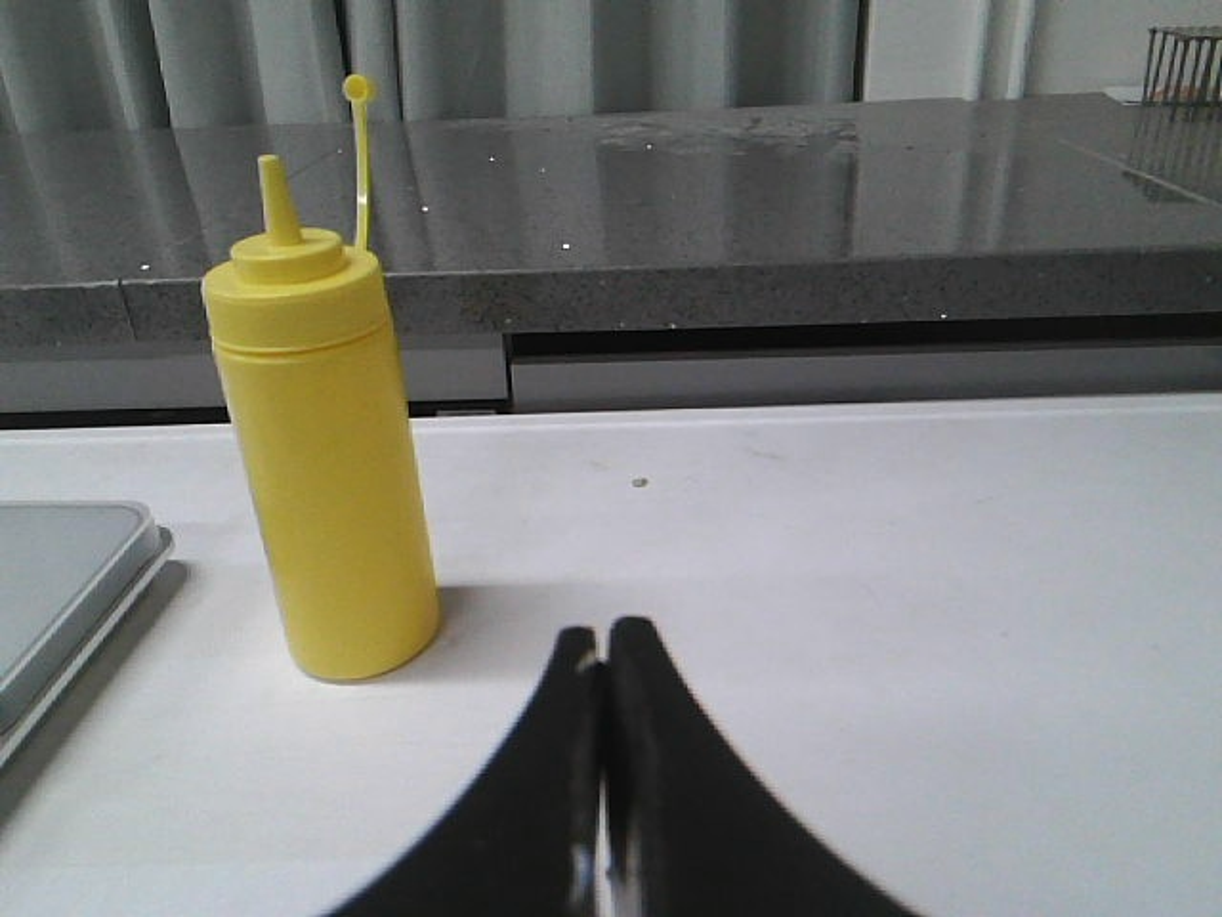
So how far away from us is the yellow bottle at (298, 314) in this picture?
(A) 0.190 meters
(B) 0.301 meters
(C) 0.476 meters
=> B
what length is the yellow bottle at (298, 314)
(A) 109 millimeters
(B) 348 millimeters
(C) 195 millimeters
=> C
